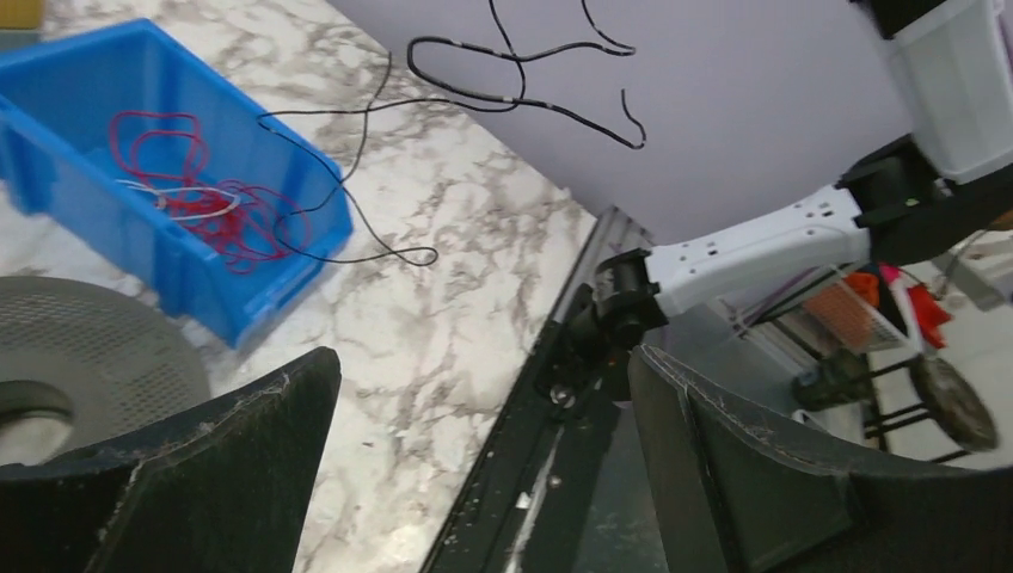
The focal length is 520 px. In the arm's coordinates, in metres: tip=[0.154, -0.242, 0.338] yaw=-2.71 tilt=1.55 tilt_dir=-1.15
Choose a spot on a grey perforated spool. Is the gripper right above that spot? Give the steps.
Grey perforated spool: at (99, 364)
Where the gripper would land: (274, 567)
Gap right in the image ≈ -0.143 m
Gap up in the image ≈ 0.091 m
Image right, in the arm's axes = (cos(yaw), sin(yaw)) = (cos(-2.71), sin(-2.71)) = (-0.908, -0.418)
Image up, in the arm's axes = (-sin(yaw), cos(yaw)) = (0.418, -0.908)
Move = gap right × image right + gap up × image up = -0.143 × (-0.908, -0.418) + 0.091 × (0.418, -0.908) = (0.168, -0.023) m
New position = tip + move = (0.154, -0.242) + (0.168, -0.023) = (0.322, -0.265) m
Distance to move = √(0.168² + (-0.023)²) = 0.170 m
Lined up (within 0.02 m)? 0.170 ≥ 0.02, so no
